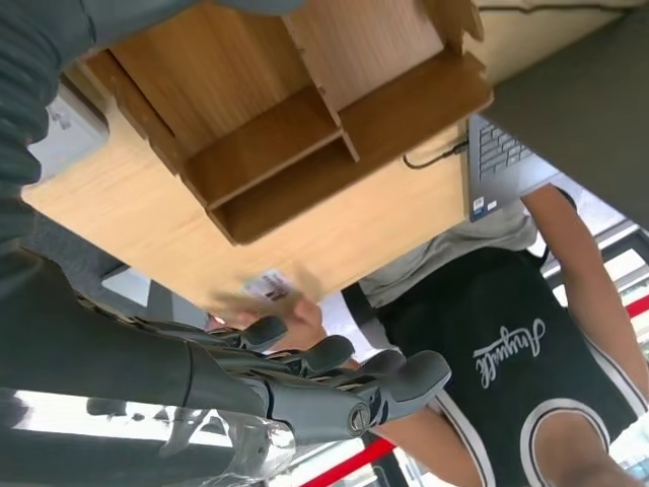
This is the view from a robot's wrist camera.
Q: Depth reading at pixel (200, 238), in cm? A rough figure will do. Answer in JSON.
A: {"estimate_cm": 48}
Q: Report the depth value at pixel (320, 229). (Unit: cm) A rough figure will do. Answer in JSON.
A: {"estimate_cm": 55}
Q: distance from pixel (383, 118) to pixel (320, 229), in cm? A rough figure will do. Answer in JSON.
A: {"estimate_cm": 28}
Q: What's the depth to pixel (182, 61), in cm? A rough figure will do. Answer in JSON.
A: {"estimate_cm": 26}
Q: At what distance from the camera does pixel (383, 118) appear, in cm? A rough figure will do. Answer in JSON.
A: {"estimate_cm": 28}
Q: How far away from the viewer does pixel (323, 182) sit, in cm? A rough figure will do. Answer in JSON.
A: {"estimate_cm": 27}
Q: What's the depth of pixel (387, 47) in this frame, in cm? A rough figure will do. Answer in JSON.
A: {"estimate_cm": 29}
